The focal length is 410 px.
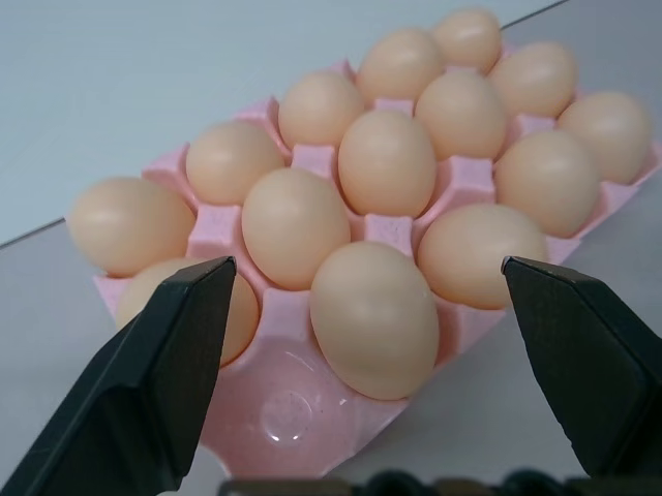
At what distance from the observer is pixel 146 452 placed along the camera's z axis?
64 millimetres

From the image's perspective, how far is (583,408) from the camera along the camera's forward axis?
0.073 metres

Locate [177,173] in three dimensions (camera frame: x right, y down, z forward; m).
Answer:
(-0.062, -0.031, 0.163)

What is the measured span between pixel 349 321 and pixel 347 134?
7.9 centimetres

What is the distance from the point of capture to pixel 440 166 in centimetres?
16.8

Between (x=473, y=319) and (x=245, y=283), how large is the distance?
7.8 cm

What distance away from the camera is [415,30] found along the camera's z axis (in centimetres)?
19.3

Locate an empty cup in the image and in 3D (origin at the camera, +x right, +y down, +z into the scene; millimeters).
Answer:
(281, 414), at (-17, 57, 140)

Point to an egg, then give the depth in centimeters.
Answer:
[372,321], 11.5 centimeters

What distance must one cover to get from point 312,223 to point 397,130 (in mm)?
50

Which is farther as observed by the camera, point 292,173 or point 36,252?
point 36,252

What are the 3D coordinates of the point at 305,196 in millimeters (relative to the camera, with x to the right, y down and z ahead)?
(-9, -19, 140)

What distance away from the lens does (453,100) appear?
0.549ft

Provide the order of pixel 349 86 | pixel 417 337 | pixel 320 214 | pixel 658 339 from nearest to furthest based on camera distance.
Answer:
pixel 658 339 → pixel 417 337 → pixel 320 214 → pixel 349 86

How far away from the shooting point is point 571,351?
0.076 metres

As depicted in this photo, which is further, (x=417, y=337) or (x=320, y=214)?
(x=320, y=214)

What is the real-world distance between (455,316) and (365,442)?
50 mm

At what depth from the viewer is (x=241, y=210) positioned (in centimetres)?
15.1

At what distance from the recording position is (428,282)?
0.146 meters
